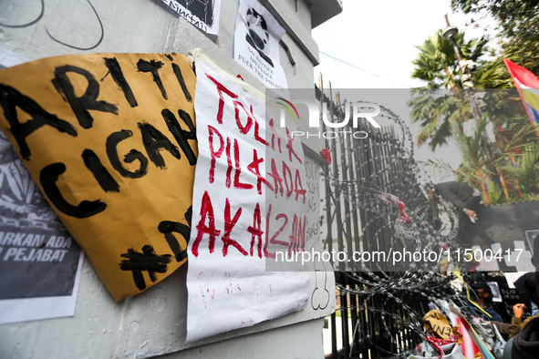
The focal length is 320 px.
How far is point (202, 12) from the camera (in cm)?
164.1
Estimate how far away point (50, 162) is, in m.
1.049
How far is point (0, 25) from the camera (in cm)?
108.7
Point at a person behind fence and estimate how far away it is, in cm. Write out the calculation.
Pixel: (461, 197)
Edge pixels: (438, 183), (477, 207)
Size in the image = sqrt((477 - 438)**2 + (207 - 183)**2) = 46 px
True size ~ 60.0 cm
Depth = focal length * true size / size in the image = 320 * 60.0 / 46 = 417.4 cm
